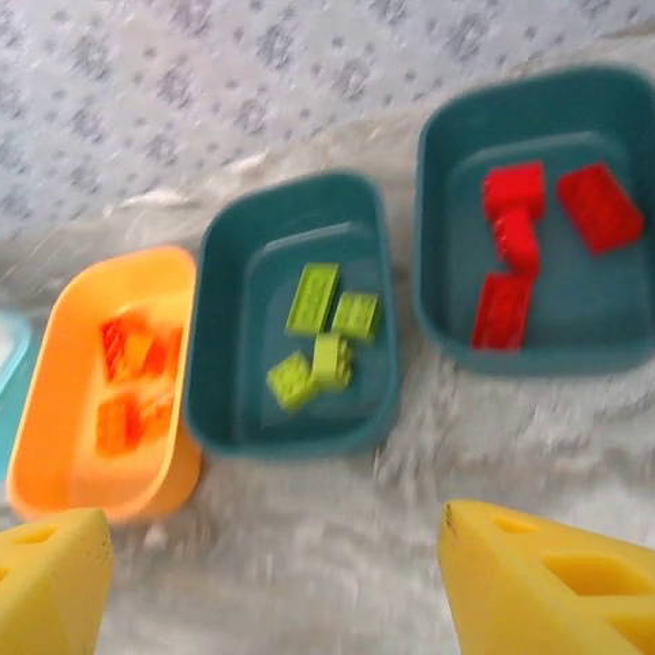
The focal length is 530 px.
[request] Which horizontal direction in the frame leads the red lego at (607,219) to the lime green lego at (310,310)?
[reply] left
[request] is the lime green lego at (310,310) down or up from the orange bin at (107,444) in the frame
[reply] up
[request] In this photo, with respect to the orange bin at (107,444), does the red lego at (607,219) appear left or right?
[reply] right
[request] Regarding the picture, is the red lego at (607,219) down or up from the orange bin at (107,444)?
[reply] up
